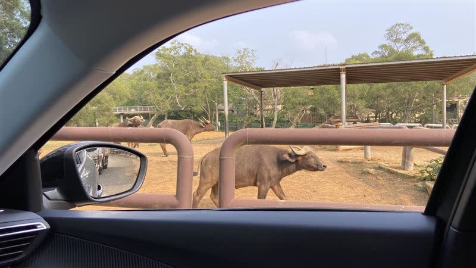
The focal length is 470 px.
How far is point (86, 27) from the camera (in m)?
0.79
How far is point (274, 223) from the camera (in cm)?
99.3
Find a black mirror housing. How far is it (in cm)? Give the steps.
Pixel: (71, 179)
Endpoints: (42, 181), (146, 166)
Apparent span = √((146 − 42)² + (181 − 166)²) = 105 px
Real span ≈ 21.2 cm
Depth = focal length × real span ÷ apparent span = 470 × 21.2 ÷ 105 = 94.9 cm
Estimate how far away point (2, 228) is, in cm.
86.5
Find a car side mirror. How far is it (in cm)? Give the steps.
Pixel: (90, 174)
Endpoints: (42, 181), (146, 165)
Apparent span = √((146 − 42)² + (181 − 165)²) = 105 px
Real span ≈ 22.8 cm
Depth = focal length × real span ÷ apparent span = 470 × 22.8 ÷ 105 = 102.1 cm
